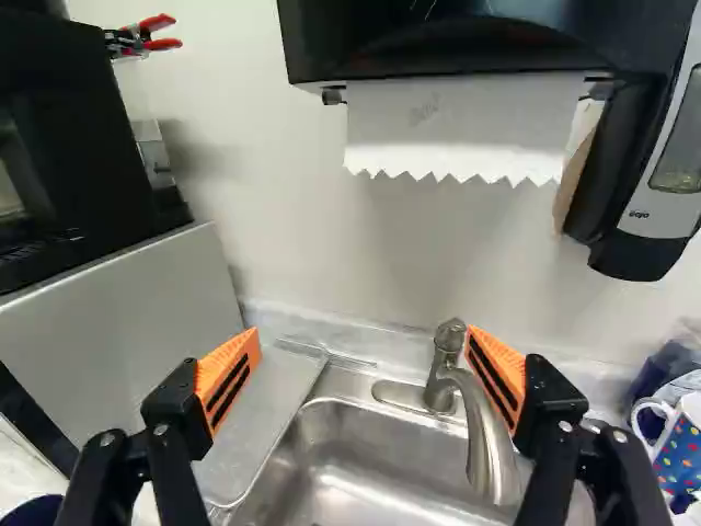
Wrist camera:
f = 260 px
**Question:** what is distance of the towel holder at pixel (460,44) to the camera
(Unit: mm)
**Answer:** 188 mm

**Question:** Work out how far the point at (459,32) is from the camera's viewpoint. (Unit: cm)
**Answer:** 18.4 cm

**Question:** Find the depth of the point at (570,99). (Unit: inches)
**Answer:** 7.9 in

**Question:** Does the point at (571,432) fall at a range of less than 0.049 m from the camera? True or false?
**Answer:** False

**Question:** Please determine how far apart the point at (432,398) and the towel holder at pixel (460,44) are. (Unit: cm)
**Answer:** 50.0 cm

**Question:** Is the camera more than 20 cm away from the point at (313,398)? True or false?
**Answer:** True

